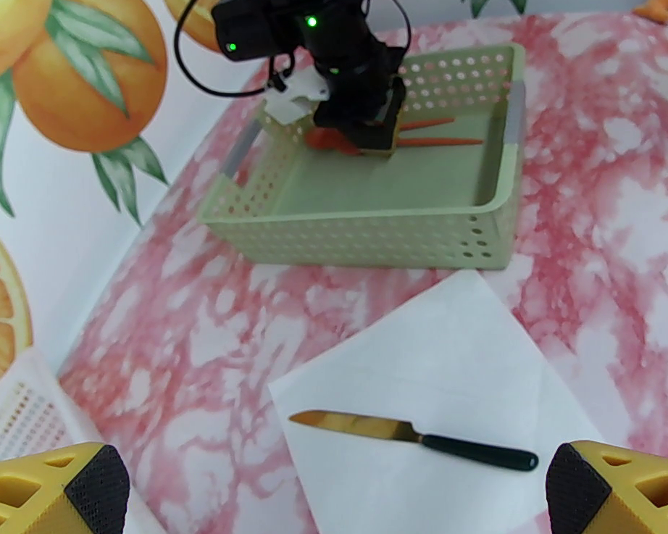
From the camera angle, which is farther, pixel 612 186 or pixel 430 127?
pixel 430 127

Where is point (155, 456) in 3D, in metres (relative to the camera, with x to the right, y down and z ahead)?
(-0.168, 0.182, 0.415)

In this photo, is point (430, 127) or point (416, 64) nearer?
point (416, 64)

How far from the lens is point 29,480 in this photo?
0.071 meters

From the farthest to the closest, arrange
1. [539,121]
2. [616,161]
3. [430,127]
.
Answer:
[430,127] > [539,121] > [616,161]

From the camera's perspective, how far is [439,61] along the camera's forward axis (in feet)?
1.457

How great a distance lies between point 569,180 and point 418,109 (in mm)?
189

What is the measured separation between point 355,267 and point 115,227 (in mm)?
403

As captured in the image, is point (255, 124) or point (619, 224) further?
point (255, 124)

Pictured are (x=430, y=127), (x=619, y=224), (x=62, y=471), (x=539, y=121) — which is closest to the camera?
(x=62, y=471)

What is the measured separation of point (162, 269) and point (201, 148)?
0.232 meters

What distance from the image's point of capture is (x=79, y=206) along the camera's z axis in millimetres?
606

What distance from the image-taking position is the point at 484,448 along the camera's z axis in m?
0.292

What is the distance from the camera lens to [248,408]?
1.325 feet

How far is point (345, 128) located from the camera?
0.430 metres

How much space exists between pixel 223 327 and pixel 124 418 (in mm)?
150

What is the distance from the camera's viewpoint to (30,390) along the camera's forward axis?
43.6 centimetres

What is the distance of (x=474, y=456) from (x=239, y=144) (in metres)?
0.374

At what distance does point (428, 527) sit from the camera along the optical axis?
0.929 ft

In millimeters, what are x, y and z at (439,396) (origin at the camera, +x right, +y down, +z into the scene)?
(75, 93, 336)

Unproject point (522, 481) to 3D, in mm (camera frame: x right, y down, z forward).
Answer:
(120, 139, 274)

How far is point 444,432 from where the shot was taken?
1.044 feet

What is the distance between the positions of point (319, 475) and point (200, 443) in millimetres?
125
